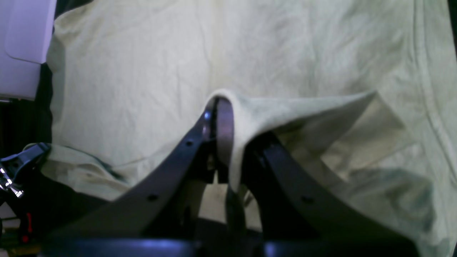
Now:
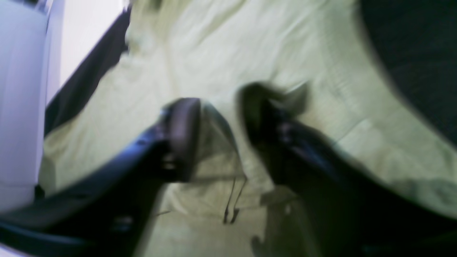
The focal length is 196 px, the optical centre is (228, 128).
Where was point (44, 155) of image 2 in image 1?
[54, 33]
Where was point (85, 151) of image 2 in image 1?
[100, 42]
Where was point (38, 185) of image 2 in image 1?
[47, 64]
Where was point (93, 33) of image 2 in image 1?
out of view
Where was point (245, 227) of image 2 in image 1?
hidden
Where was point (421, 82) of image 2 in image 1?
out of view
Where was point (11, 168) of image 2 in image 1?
[19, 38]
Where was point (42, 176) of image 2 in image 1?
[51, 56]
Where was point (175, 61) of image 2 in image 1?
out of view
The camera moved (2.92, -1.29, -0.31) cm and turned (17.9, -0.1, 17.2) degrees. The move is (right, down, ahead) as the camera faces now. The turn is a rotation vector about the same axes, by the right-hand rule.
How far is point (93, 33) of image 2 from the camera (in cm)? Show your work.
Same point in image 1: out of view, so can't triangulate
Estimated depth ≈ 49.8 cm
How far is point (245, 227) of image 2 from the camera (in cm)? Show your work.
Same point in image 1: hidden, so can't triangulate
Estimated depth ≈ 16.8 cm
